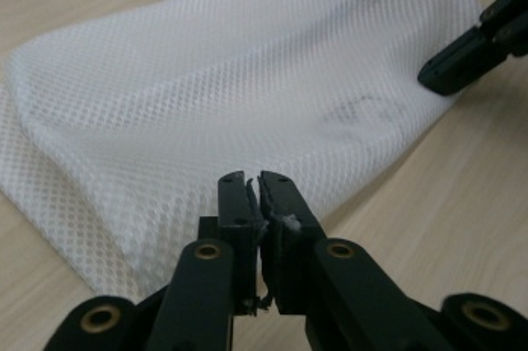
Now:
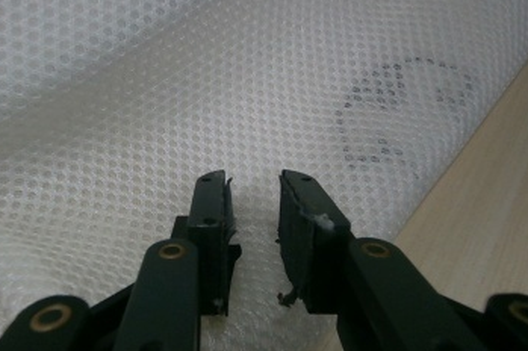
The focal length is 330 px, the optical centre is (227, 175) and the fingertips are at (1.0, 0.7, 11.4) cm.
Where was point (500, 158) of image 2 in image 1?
[435, 175]
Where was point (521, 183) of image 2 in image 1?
[447, 194]
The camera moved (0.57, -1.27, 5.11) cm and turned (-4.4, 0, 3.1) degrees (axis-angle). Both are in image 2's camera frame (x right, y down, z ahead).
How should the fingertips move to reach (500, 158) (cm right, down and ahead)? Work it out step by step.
In image 1: (435, 175)
Lens distortion: small
With the camera's turn undone = (435, 175) rotated by (4.4, 0, -3.1) degrees = (435, 138)
Parallax in x = 435 - 500 = -65 px
Pixels from centre = 435 - 227 = 208 px
Depth = (focal length * move right - pixels from centre * move ahead) / parallax = (330 * 0.57 - 208 * 5.11) / (-65) = (188.1 - 1062.88) / (-65) = -874.78 / (-65) = 13.5 cm
Right of the camera = (x - centre x) * depth / focal length = (500 - 227) * 13.5 / 330 = 11.2 cm
Down from the camera = (y - centre y) * depth / focal length = (158 - 175) * 13.5 / 330 = -0.7 cm
From the fingertips = (right, down, depth) - fingertips = (11.2, -0.7, 13.5) - (1.0, 0.7, 11.4) = (10.2, -1.4, 2.1) cm
Between the fingers? no
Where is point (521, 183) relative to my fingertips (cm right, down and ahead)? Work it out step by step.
In image 1: (447, 194)
Lens distortion: small
With the camera's turn undone = (447, 194) rotated by (4.4, 0, -3.1) degrees = (447, 157)
Parallax in x = 447 - 521 = -74 px
Pixels from centre = 447 - 227 = 220 px
Depth = (focal length * move right - pixels from centre * move ahead) / parallax = (330 * 0.57 - 220 * 5.11) / (-74) = (188.1 - 1124.2) / (-74) = -936.1 / (-74) = 12.7 cm
Right of the camera ~ 11.5 cm
Down from the camera ~ 0.3 cm
From the fingertips = (right, down, depth) - fingertips = (11.5, 0.3, 12.7) - (1.0, 0.7, 11.4) = (10.5, -0.4, 1.3) cm
Between the fingers? no
